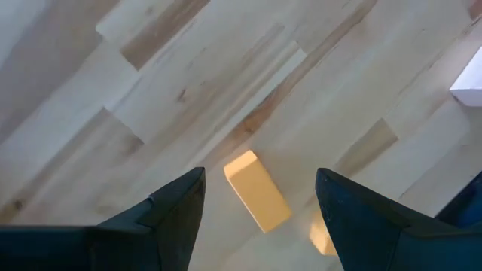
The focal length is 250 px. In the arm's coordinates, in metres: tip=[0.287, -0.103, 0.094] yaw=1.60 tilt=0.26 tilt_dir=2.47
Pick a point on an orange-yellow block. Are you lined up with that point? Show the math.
Orange-yellow block: at (248, 177)
Spot straight below the gripper: (234, 141)
Offset right in the image ≈ 0.007 m
Offset up in the image ≈ -0.023 m
Image right, in the arm's axes = (cos(yaw), sin(yaw)) = (cos(1.60), sin(1.60)) = (-0.029, 1.000)
Image up, in the arm's axes = (-sin(yaw), cos(yaw)) = (-1.000, -0.029)
Move = offset right * image right + offset up * image up = 0.007 * (-0.029, 1.000) + (-0.023) * (-1.000, -0.029) = (0.023, 0.008) m
New position = tip + move = (0.287, -0.103) + (0.023, 0.008) = (0.310, -0.095) m
Distance to move = sqrt(0.023^2 + 0.008^2) = 0.024 m
Lined up (within 0.02 m)? 0.024 >= 0.02, so no
